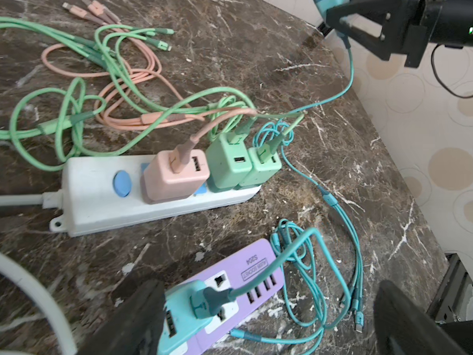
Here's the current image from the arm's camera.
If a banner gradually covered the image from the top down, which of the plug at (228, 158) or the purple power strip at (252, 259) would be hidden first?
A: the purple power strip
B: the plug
B
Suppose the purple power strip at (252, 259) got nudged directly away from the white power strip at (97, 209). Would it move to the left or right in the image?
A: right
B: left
A
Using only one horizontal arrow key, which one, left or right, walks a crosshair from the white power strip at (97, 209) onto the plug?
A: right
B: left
A
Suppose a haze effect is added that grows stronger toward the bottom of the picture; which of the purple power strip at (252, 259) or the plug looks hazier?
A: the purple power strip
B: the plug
A
